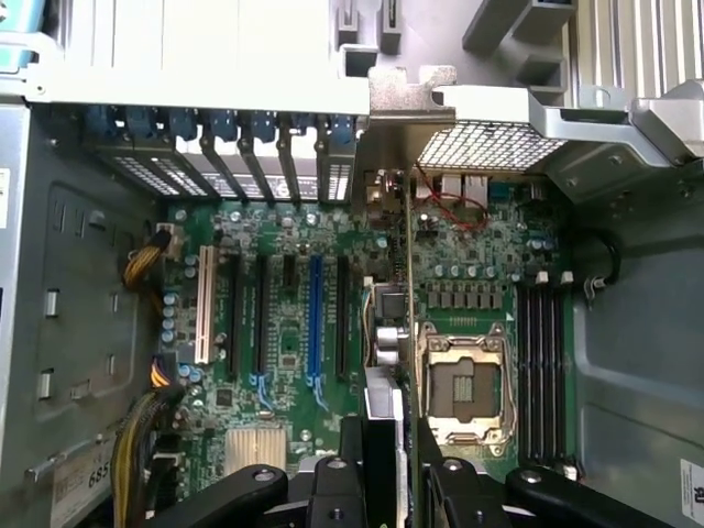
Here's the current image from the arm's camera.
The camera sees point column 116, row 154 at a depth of 235 millimeters.
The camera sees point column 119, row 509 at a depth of 237 millimeters.
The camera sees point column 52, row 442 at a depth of 209 millimeters.
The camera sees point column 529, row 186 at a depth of 336 millimeters.
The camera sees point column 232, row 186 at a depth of 300 millimeters.
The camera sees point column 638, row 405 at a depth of 273 millimeters.
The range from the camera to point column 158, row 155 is 237 millimeters.
